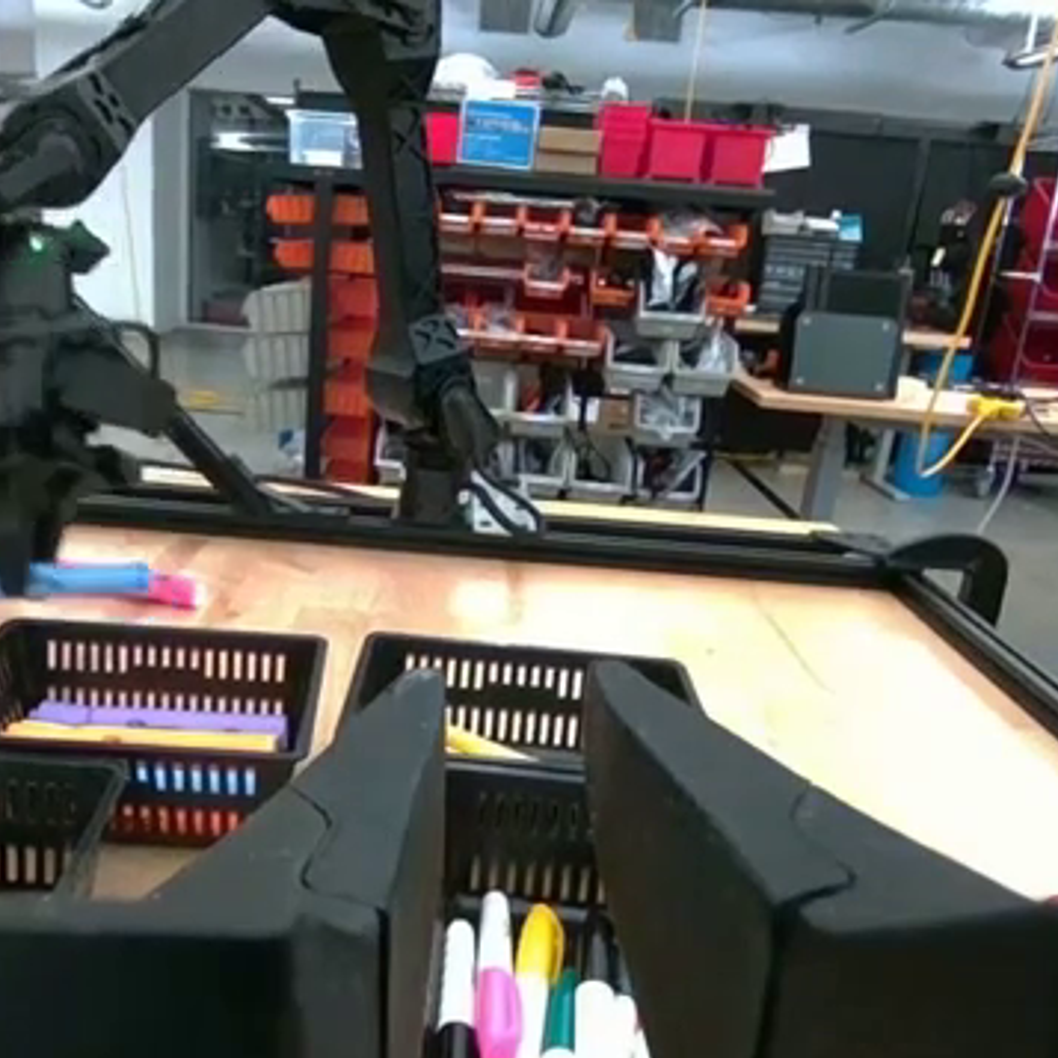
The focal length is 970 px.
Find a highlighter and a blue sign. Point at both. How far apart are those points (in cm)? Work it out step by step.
Highlighter: pixel (499, 1003), depth: about 29.8 cm
Blue sign: pixel (499, 120), depth: about 198.6 cm
Difference in the image plane: about 101.9 cm
Depth difference = 198.6 - 29.8 = 168.8 cm
Straight-line distance = sqrt(difference in the image plane^2 + depth difference^2) = sqrt(101.9^2 + 168.8^2) = 197.2 cm
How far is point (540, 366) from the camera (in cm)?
224.0
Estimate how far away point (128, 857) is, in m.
0.378
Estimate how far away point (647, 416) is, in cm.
221.0
